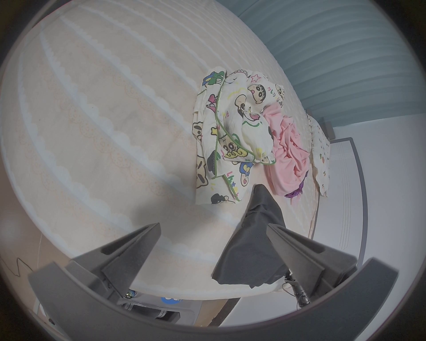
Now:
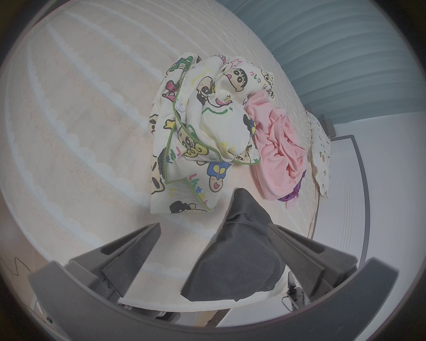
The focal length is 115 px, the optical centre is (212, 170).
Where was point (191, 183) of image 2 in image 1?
[228, 179]
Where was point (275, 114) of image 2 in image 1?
[285, 123]
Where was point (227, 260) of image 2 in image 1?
[251, 244]
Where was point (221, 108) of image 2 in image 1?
[254, 122]
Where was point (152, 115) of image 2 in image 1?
[197, 122]
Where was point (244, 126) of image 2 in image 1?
[269, 136]
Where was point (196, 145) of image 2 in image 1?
[239, 149]
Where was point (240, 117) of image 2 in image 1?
[266, 129]
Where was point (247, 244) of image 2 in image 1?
[264, 231]
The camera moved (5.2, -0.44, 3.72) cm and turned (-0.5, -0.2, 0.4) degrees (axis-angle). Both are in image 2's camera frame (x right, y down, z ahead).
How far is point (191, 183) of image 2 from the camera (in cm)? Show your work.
Same point in image 1: (228, 179)
Lens distortion: small
Without the rotation = (228, 179) rotated by (0.5, 0.2, -0.4) degrees = (228, 178)
Parallax in x = 228 - 191 = 37 px
Pixels from centre = 228 - 212 = 16 px
Depth = (focal length * move right - pixels from centre * move ahead) / parallax = (115 * 5.2 - 16 * 3.72) / 37 = (598 - 59.52) / 37 = 538.48 / 37 = 14.6 cm
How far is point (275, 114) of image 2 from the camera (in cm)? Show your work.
Same point in image 1: (285, 123)
Lens distortion: too large to triangulate
Depth ≈ 20.6 cm
